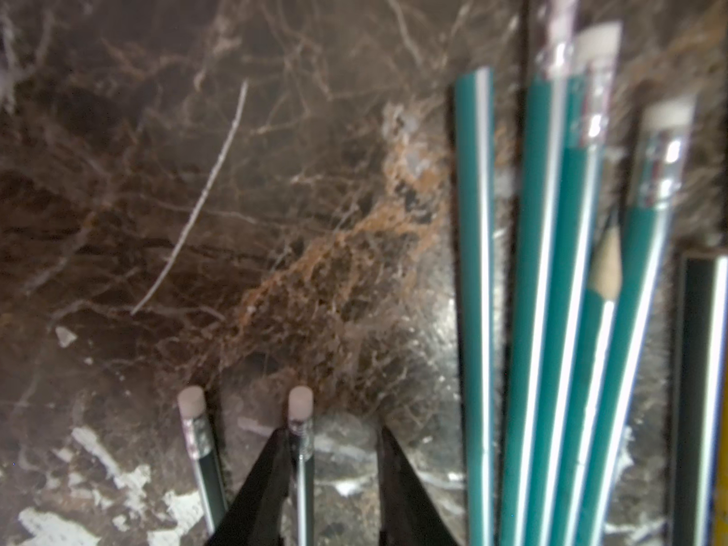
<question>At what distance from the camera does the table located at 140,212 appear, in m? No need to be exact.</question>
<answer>0.06</answer>
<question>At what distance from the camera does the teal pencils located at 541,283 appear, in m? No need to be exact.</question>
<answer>0.07</answer>
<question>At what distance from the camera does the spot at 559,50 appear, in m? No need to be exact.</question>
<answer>0.06</answer>
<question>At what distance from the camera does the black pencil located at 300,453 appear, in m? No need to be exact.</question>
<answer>0.08</answer>
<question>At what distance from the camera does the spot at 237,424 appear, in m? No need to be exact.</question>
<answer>0.08</answer>
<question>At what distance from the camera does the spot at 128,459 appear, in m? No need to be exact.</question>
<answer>0.09</answer>
